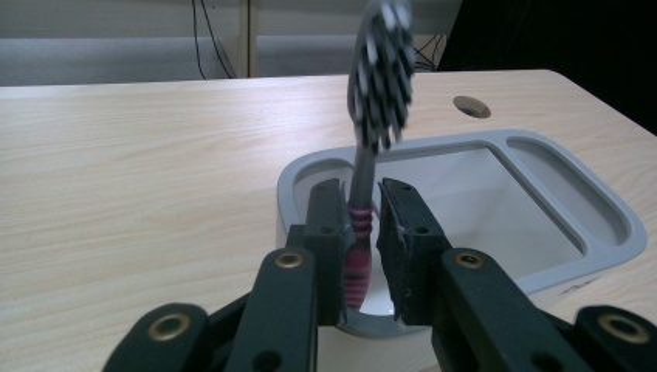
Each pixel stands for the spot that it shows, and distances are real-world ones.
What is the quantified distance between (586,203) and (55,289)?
0.944 ft

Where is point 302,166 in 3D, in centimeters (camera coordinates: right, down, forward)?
(-1.0, -0.8, 13.1)

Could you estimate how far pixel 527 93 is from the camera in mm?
479

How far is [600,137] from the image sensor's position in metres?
0.428

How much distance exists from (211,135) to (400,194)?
0.250 m

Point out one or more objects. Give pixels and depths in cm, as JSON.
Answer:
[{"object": "tray", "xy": [612, 225], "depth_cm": 14.8}]

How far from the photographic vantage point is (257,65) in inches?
62.29

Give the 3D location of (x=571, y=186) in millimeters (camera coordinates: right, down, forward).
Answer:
(121, 0, 166)

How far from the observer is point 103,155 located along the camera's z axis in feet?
0.871

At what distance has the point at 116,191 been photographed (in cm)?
24.4

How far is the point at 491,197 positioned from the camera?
0.642 feet

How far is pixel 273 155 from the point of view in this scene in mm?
298

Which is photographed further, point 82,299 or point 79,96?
point 79,96

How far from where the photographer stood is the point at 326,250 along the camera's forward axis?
75 mm

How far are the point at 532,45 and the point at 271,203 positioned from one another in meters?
1.364

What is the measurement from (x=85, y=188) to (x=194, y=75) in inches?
51.62

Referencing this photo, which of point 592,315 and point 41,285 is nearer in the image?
point 592,315

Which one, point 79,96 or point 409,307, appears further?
point 79,96
